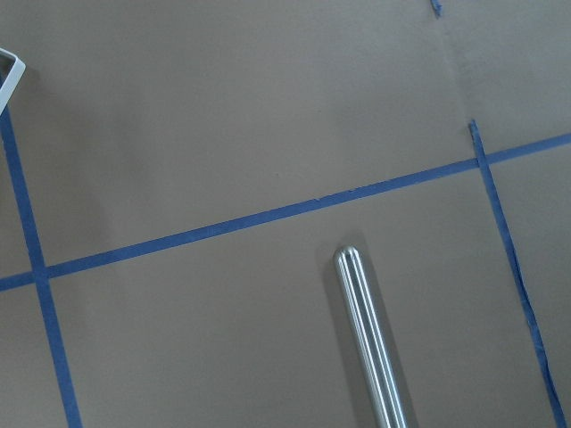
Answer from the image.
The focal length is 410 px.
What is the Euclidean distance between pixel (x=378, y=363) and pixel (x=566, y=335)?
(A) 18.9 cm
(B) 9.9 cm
A
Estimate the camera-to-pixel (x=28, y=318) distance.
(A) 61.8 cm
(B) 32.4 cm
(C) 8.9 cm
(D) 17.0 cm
B
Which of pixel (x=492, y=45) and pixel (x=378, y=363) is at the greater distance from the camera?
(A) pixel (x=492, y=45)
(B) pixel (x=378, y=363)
A
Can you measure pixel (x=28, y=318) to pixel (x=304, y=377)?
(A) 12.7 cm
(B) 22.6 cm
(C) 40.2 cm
B
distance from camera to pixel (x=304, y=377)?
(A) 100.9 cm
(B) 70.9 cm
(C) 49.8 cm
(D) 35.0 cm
D
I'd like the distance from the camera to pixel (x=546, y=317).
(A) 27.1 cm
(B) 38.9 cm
B
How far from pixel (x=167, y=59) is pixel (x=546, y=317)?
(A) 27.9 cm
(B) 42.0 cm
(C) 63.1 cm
B
